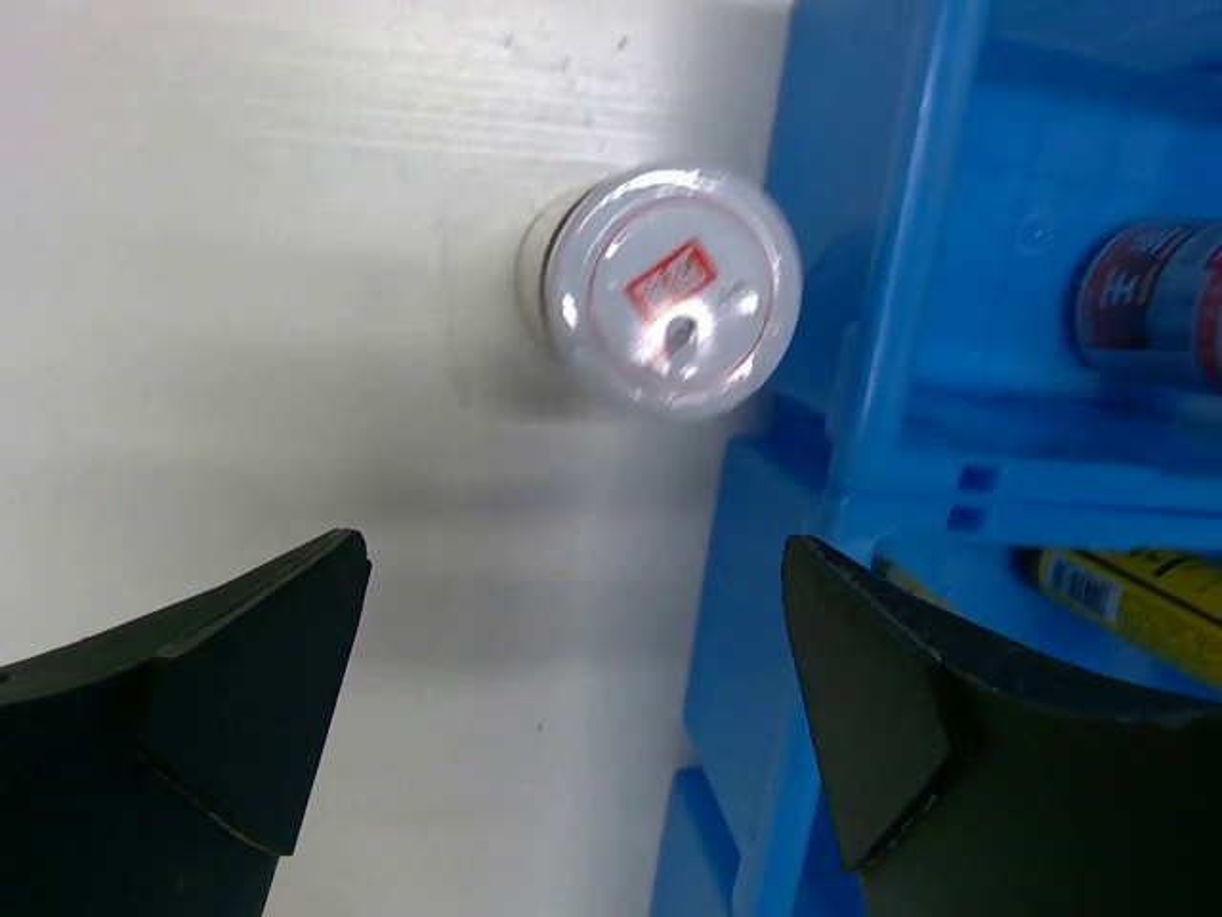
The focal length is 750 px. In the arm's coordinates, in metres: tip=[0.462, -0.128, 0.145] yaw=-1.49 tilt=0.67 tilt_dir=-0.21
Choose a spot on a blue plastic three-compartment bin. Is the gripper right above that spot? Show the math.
Blue plastic three-compartment bin: pixel (957, 109)
Spot straight below the gripper: (508, 426)
Error right in the picture ≈ 0.087 m
Error up in the picture ≈ 0.087 m
Picture right, in the arm's axes = (cos(yaw), sin(yaw)) = (cos(-1.49), sin(-1.49)) = (0.081, -0.997)
Picture up, in the arm's axes = (-sin(yaw), cos(yaw)) = (0.997, 0.081)
Move = error right × picture right + error up × picture up = 0.087 × (0.081, -0.997) + 0.087 × (0.997, 0.081) = (0.094, -0.080) m
Goal = tip + move = (0.462, -0.128) + (0.094, -0.080) = (0.556, -0.208) m
Length of the move = √(0.094² + (-0.080)²) = 0.123 m
Lined up (within 0.02 m)? 0.123 ≥ 0.02, so no
